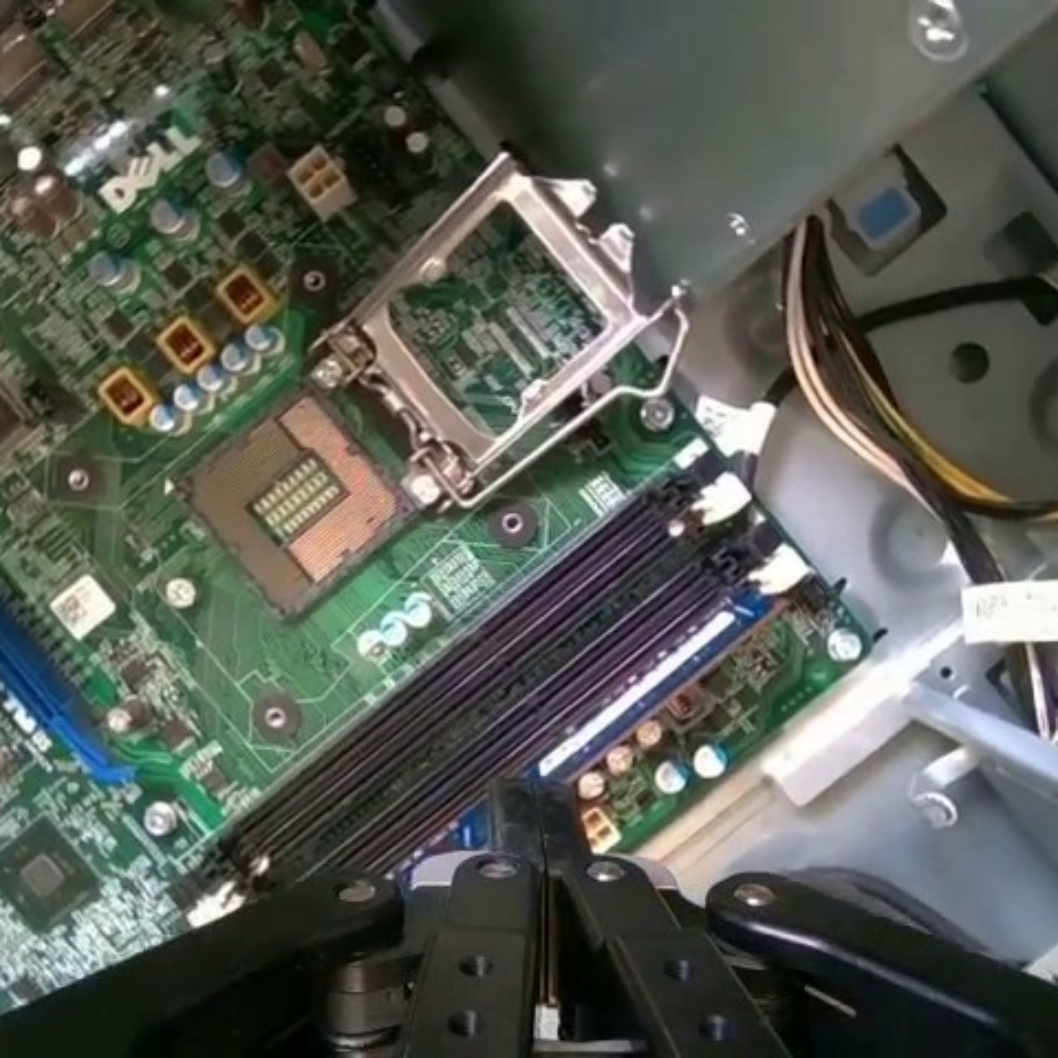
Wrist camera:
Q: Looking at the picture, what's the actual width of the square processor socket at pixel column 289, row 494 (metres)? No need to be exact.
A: About 0.04 metres.
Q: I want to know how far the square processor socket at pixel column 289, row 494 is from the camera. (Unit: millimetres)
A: About 210 millimetres.
